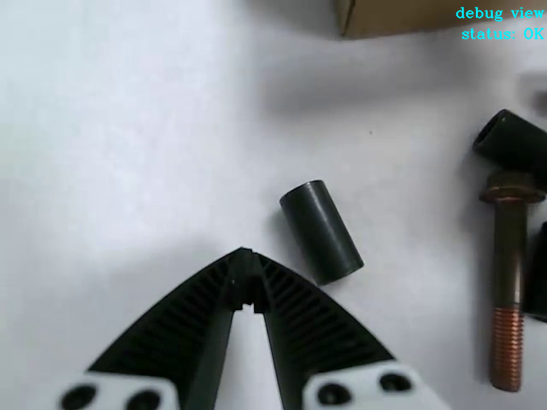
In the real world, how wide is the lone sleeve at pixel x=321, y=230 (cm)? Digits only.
1.7
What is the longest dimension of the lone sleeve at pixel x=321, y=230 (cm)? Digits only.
3.5
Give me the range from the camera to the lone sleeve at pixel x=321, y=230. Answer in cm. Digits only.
13.4
